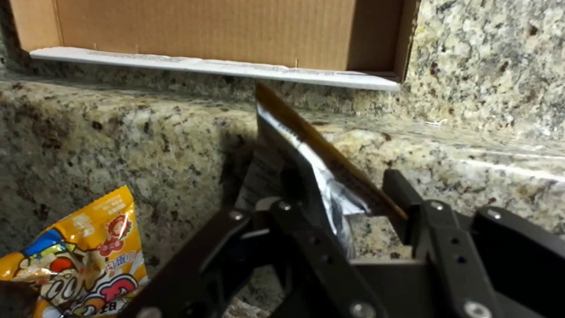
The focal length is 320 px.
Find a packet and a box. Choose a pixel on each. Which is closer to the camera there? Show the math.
Packet: pixel (81, 265), depth ≈ 21.0 cm
Box: pixel (328, 42), depth ≈ 26.8 cm
Comparison: 21.0 < 26.8
Closer: packet
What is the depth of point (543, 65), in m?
0.248
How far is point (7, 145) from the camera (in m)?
0.225
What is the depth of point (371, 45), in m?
0.263
